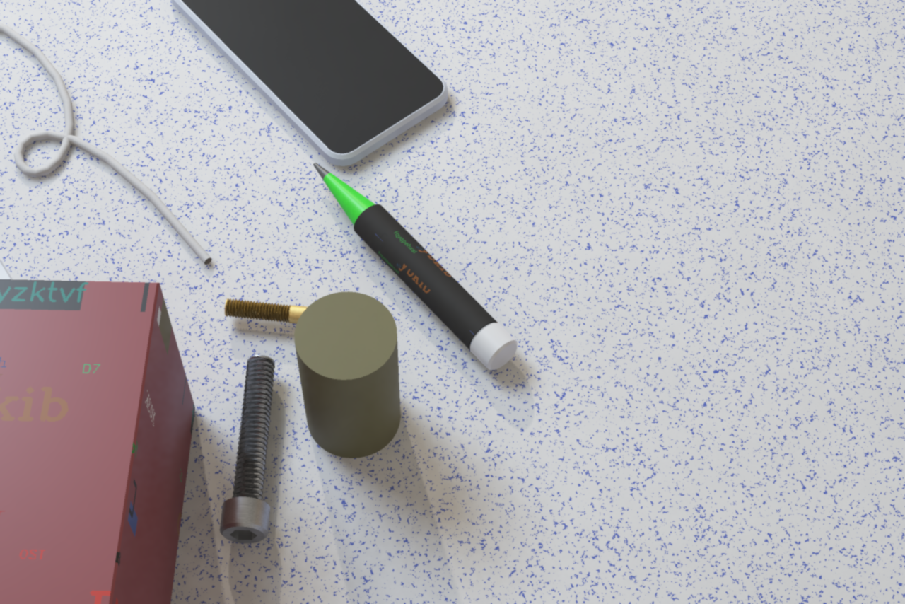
> depth of the marker at (424, 275)
0.637 m
> Of the two, the cylinder at (349, 373) and the surface at (179, 325), which one is farther back?
the surface at (179, 325)
> distance the marker at (424, 275) and the bolt at (251, 458)
0.109 m
> Estimate the distance from the camera to the bolt at (251, 458).
0.592 m
> What's the depth of the surface at (106, 278) in this frame?
0.654 m
> Estimate how far the cylinder at (349, 373) lies from the surface at (44, 503) in the physical scene.
0.121 m
> Does the surface at (174, 519) or the surface at (44, 503) sit farther from the camera?
the surface at (174, 519)
> What distance separates the surface at (146, 355) from the camera?
0.522 m
